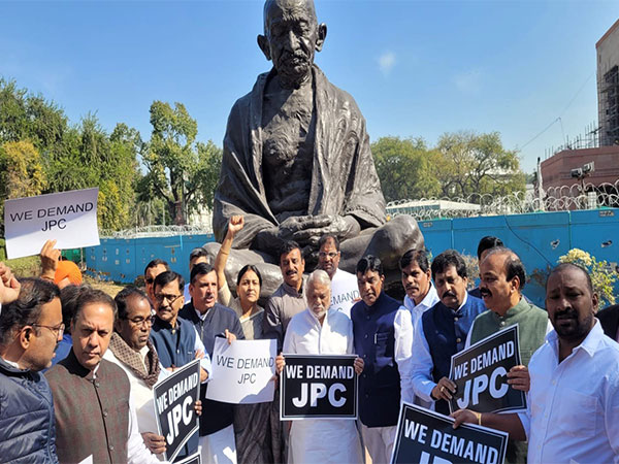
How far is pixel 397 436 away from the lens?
8.51ft

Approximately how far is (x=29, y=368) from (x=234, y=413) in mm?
1804

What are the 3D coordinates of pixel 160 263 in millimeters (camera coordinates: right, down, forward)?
(-1124, 237, 4148)

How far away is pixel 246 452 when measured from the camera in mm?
3652

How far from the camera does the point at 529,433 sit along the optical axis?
233 cm

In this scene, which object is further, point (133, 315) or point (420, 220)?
point (420, 220)

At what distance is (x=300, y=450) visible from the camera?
3.46 meters

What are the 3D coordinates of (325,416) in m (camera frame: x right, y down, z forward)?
(0.10, 1.13, 3.37)

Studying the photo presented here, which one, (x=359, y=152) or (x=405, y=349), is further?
(x=359, y=152)

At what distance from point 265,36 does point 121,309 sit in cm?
431

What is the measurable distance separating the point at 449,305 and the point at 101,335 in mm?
1827

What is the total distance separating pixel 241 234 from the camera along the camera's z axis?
571 centimetres

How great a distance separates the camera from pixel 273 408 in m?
3.69

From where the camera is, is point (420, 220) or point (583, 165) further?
point (583, 165)

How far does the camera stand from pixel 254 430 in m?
3.66

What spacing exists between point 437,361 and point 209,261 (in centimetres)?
267

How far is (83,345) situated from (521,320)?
78.9 inches

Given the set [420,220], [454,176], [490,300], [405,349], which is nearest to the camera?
[490,300]

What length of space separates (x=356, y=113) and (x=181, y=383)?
14.3 ft

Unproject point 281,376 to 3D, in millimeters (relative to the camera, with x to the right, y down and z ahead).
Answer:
(-173, 883, 3354)

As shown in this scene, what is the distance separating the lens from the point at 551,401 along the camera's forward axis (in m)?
2.09

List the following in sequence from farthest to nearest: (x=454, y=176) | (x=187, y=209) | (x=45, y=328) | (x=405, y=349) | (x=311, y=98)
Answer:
(x=454, y=176), (x=187, y=209), (x=311, y=98), (x=405, y=349), (x=45, y=328)

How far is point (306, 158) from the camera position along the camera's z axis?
608 centimetres
